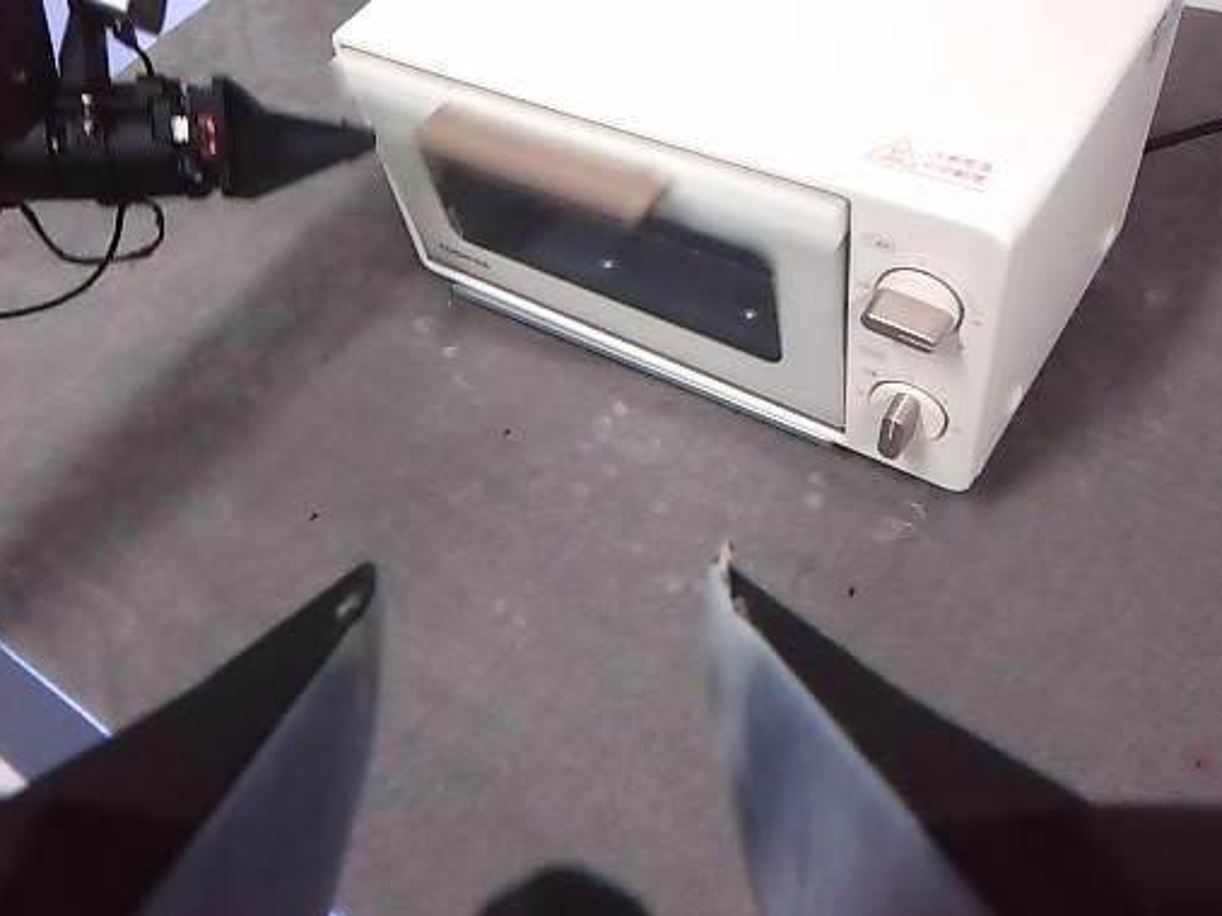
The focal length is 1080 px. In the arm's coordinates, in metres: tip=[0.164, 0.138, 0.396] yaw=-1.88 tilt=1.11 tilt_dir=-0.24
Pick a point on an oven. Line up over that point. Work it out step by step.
Oven: pixel (794, 47)
Going straight down, the gripper lands: below the image
Offset right in the image ≈ 0.093 m
Offset up in the image ≈ 0.370 m
Image right, in the arm's axes = (cos(yaw), sin(yaw)) = (cos(-1.88), sin(-1.88)) = (-0.304, -0.953)
Image up, in the arm's axes = (-sin(yaw), cos(yaw)) = (0.953, -0.304)
Move = offset right * image right + offset up * image up = 0.093 * (-0.304, -0.953) + 0.370 * (0.953, -0.304) = (0.324, -0.201) m
New position = tip + move = (0.164, 0.138) + (0.324, -0.201) = (0.488, -0.063) m
Length of the move = sqrt(0.324^2 + (-0.201)^2) = 0.381 m
Lined up to begin with (within 0.02 m)? 0.381 >= 0.02, so no
